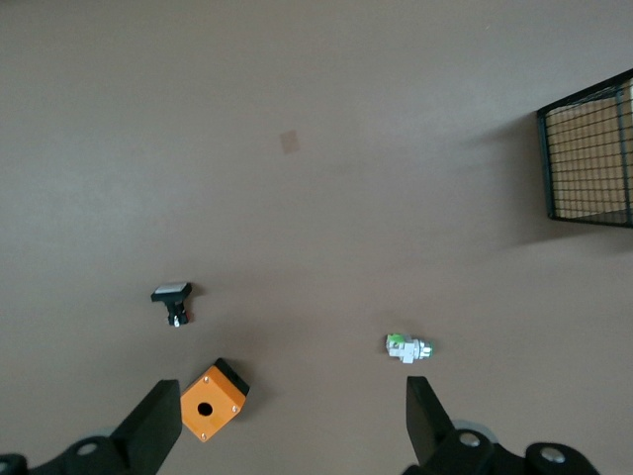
camera depth of point (259, 333) = 58.9 cm
depth reading for point (183, 142) = 55.5 cm
point-to-point distance point (139, 84)–point (259, 333) = 40.5 cm
point (128, 306) range from camera = 59.1 cm
point (139, 84) distance to camera = 54.7 cm
point (534, 145) observed depth = 53.6 cm
